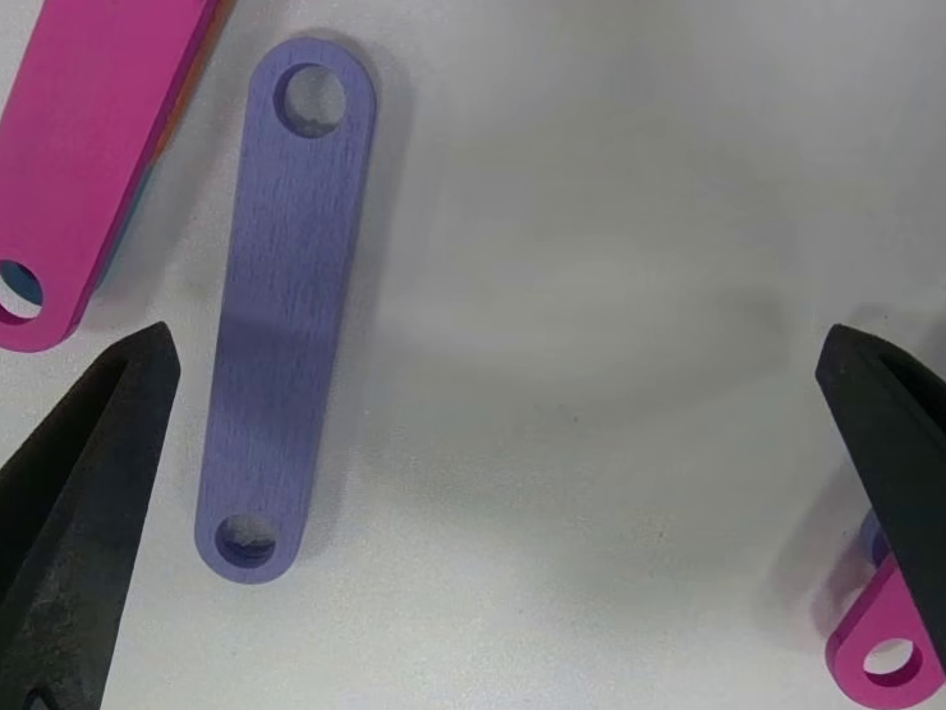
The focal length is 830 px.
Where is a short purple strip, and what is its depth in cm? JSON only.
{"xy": [285, 319], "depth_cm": 12.9}
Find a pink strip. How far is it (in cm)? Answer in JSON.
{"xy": [87, 140], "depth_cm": 11.8}
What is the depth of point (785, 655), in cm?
14.9
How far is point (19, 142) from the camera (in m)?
0.117
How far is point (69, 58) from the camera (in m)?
0.113
